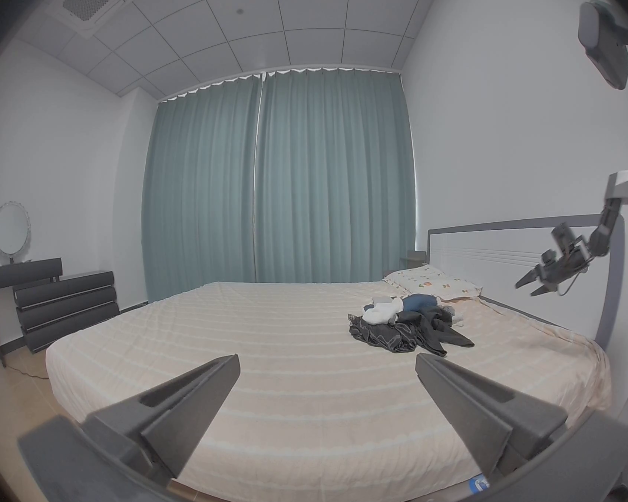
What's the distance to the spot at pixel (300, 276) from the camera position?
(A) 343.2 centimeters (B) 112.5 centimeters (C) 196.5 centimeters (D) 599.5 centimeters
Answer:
(C)
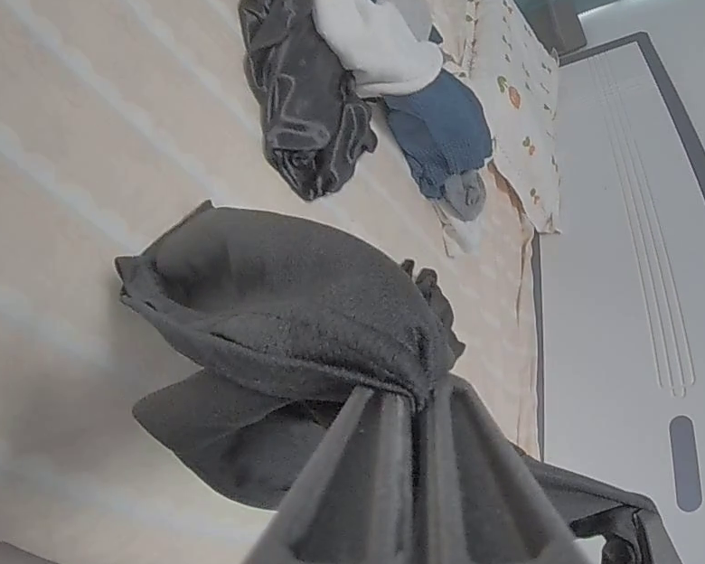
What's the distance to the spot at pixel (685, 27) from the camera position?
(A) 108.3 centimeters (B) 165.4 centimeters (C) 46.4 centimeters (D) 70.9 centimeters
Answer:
(A)
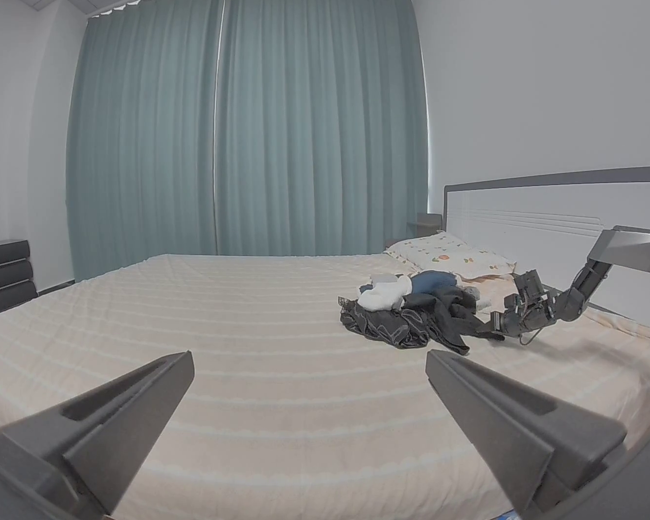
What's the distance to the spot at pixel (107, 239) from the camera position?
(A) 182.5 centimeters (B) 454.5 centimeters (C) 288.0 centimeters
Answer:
(A)
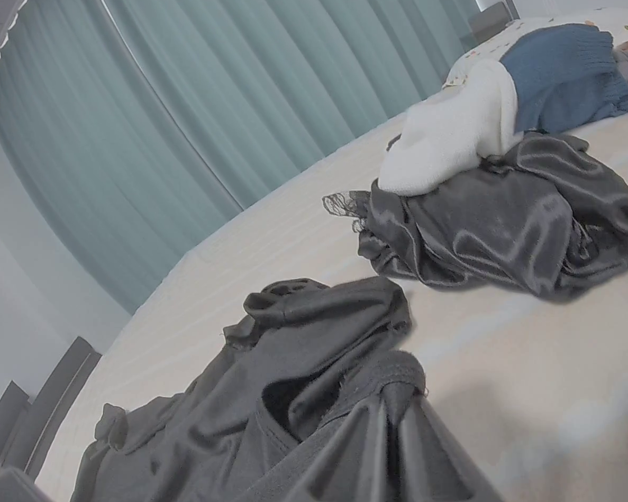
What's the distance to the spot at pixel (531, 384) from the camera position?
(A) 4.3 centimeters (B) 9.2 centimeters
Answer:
(B)
